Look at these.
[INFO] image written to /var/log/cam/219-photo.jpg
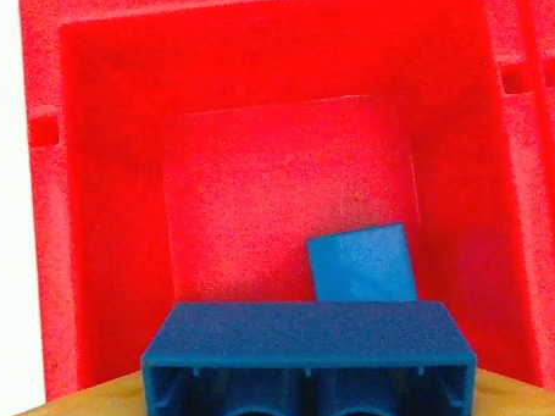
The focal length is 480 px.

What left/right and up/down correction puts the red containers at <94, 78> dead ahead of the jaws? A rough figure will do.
0.06 m left and 0.05 m up.
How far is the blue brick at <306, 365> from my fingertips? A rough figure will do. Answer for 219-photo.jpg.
0.03 m.
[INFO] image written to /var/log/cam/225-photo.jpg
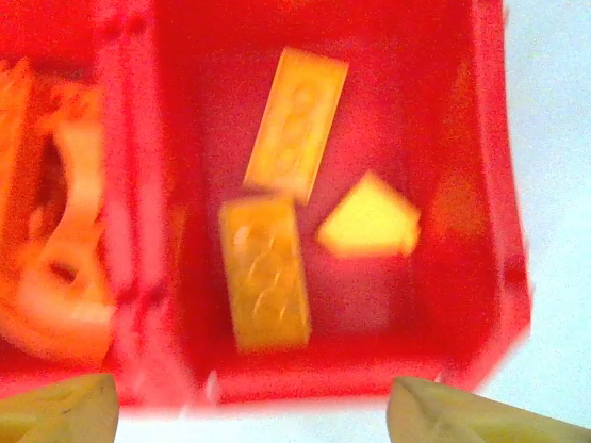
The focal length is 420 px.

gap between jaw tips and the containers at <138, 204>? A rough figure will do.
0.07 m.
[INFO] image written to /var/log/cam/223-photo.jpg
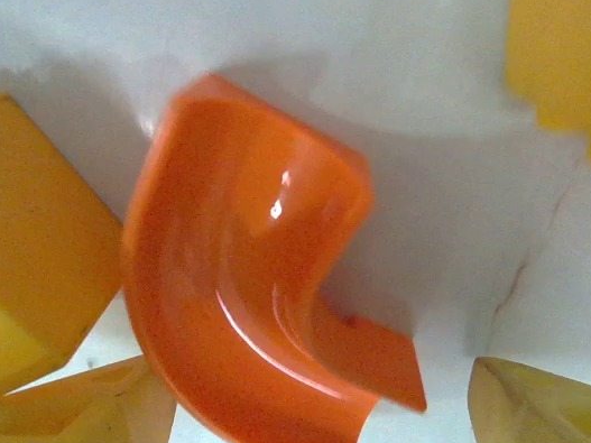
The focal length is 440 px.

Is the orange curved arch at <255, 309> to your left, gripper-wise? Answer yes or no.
Yes.
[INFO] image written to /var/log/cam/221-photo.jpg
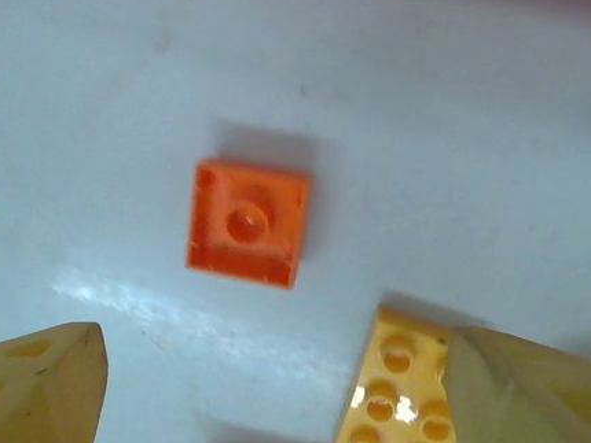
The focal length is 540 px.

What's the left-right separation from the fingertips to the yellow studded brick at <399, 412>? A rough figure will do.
0.04 m right.
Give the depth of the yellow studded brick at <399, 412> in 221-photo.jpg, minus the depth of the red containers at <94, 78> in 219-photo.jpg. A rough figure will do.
0.03 m.
